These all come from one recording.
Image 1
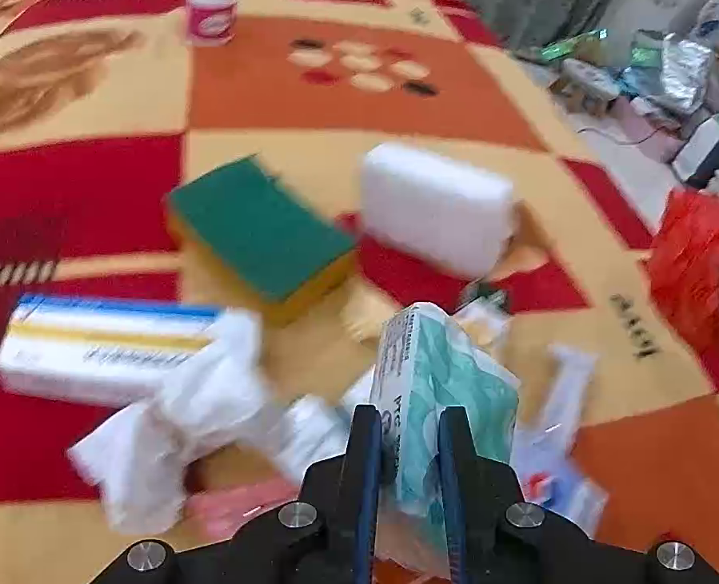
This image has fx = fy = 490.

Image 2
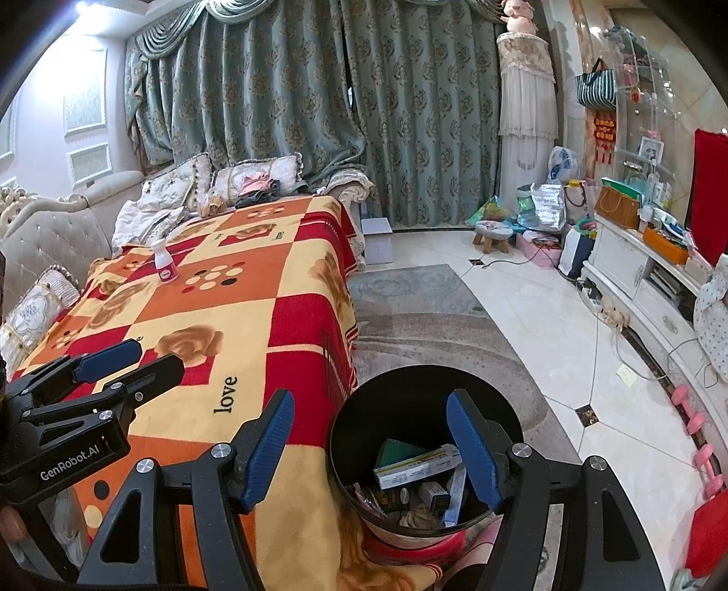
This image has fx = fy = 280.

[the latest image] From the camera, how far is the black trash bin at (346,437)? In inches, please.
11.9
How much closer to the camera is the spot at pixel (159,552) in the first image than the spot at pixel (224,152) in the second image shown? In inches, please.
59.5
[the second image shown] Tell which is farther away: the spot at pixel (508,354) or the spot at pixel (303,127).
spot at pixel (303,127)
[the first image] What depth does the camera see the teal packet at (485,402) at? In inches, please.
5.3
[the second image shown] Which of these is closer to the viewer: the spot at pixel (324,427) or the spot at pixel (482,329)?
spot at pixel (324,427)
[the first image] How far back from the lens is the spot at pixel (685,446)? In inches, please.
10.2
